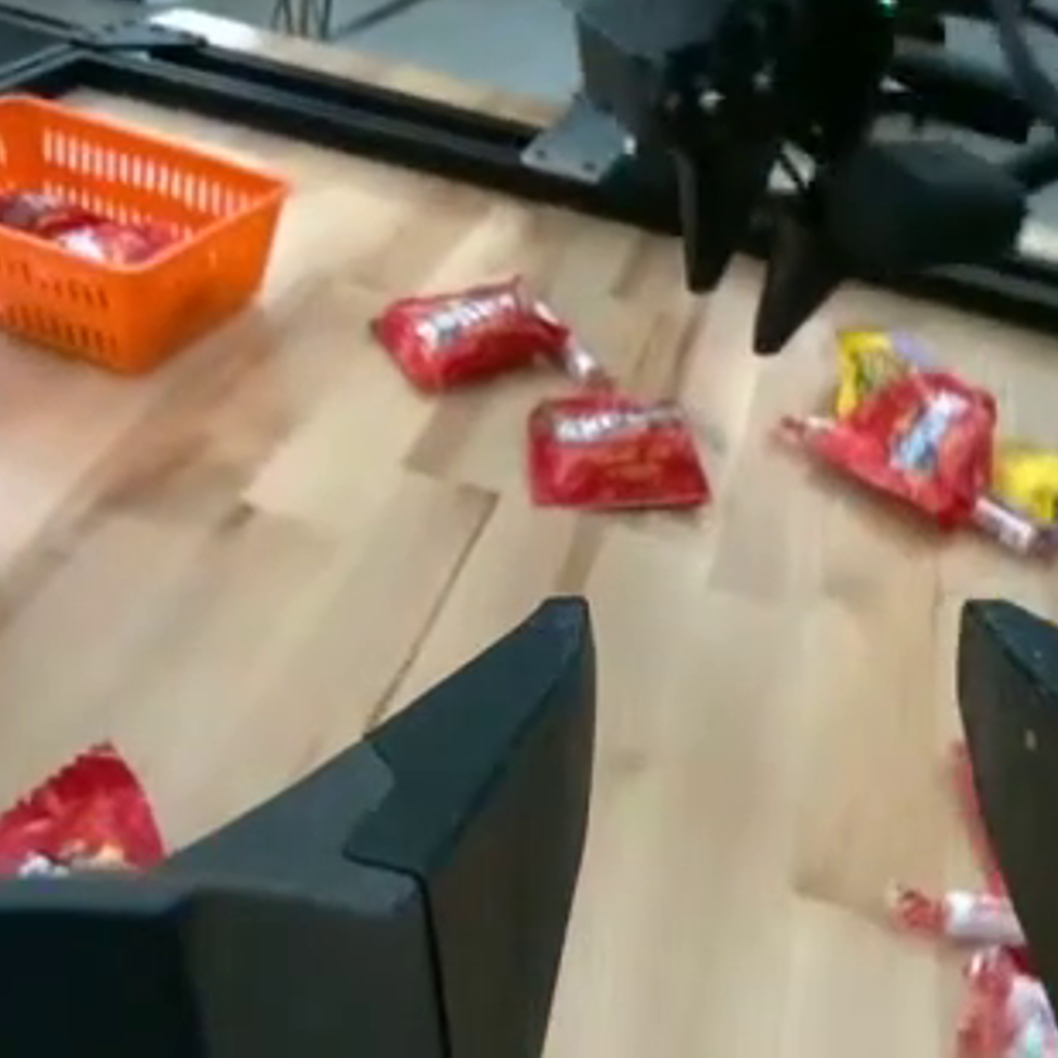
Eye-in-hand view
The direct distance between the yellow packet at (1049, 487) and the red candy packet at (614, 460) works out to 8 inches.
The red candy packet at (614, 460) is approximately 3 inches in width.
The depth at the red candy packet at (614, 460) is 18 inches.
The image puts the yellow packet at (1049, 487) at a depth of 19 inches.
